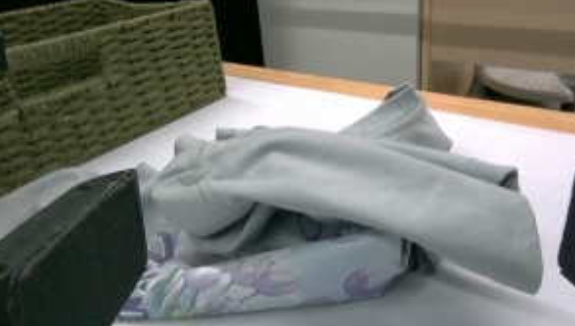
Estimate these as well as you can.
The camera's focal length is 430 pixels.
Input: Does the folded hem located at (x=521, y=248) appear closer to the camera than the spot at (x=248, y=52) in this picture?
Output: yep
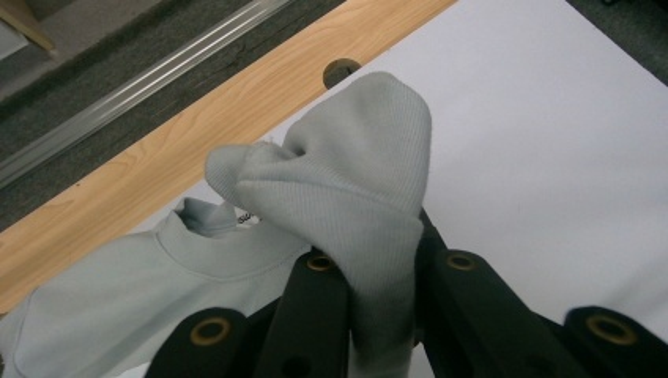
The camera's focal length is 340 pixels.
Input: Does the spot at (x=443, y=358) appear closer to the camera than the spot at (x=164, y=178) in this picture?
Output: yep
